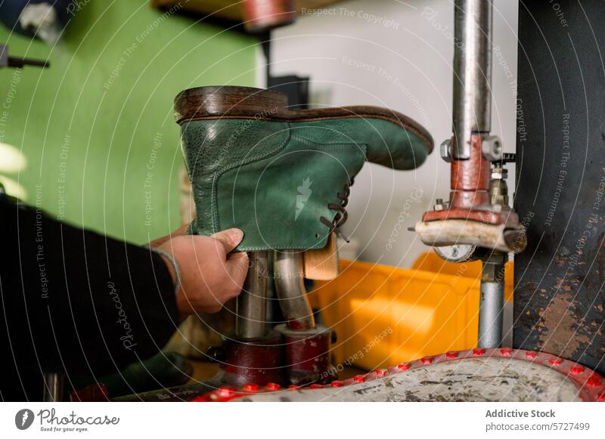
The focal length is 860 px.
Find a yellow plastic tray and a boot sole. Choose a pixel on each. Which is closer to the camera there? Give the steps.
Yellow plastic tray: at (401, 310), depth ~ 119.5 cm
Boot sole: at (274, 109), depth ~ 98.8 cm
Comparison: 98.8 < 119.5
Closer: boot sole
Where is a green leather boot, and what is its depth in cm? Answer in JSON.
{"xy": [283, 162], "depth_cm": 103.3}
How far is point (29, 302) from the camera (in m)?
0.891
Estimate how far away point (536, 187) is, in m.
0.931
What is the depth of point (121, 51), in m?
1.072
